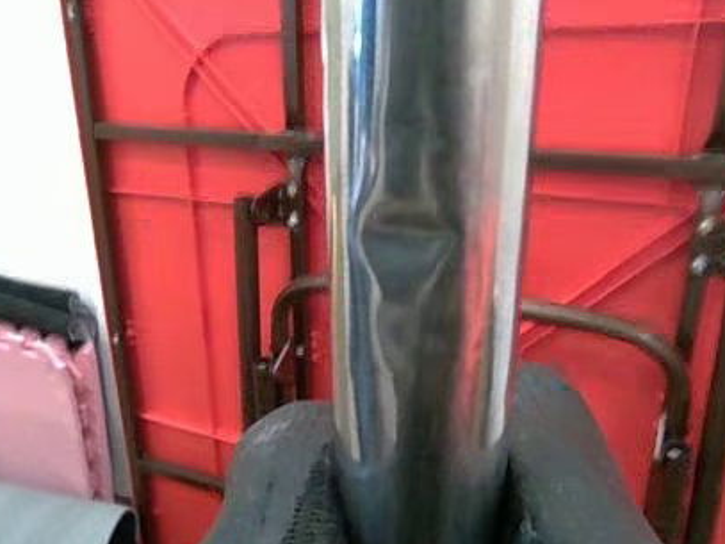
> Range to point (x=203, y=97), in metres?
0.714 m
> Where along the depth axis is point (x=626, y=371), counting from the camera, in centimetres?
62.3 cm
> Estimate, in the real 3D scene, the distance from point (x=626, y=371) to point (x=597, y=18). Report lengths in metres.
0.286 m
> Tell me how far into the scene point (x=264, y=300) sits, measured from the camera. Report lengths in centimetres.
71.9 cm
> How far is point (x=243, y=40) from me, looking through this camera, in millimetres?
674 mm
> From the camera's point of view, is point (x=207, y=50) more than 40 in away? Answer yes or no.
no
